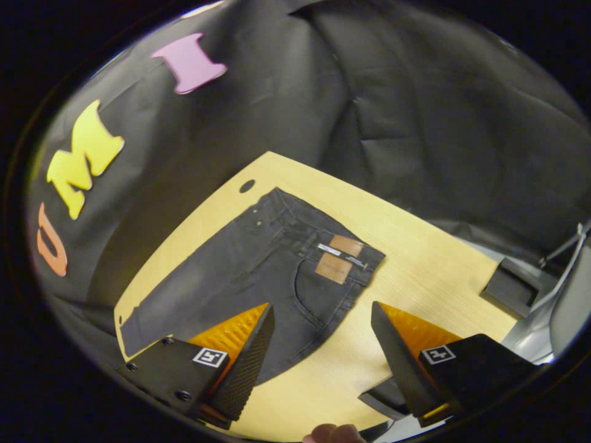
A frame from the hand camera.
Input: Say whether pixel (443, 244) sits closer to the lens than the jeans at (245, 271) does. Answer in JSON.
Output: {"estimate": true}
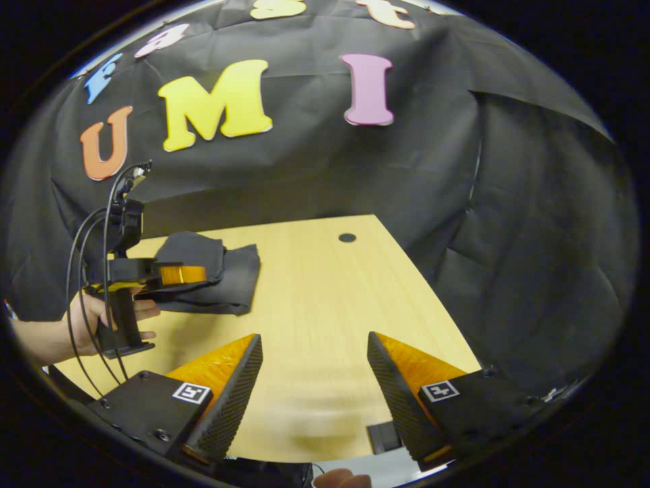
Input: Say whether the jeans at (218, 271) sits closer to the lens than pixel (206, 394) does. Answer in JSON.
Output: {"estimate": false}
